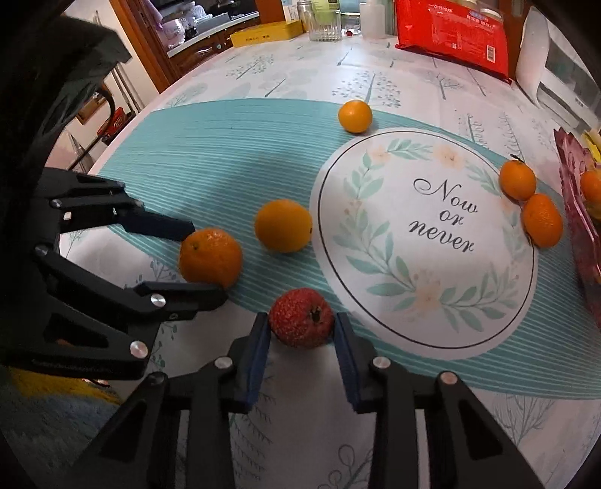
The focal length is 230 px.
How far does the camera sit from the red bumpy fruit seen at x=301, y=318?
106 millimetres.
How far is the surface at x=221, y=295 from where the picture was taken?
128 millimetres.
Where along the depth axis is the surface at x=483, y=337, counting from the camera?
109 millimetres.
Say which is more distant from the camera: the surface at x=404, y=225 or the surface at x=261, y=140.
The surface at x=261, y=140.
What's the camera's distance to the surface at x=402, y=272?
135 millimetres.
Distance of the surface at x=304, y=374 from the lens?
121 millimetres.
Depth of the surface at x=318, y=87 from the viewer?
235 millimetres.
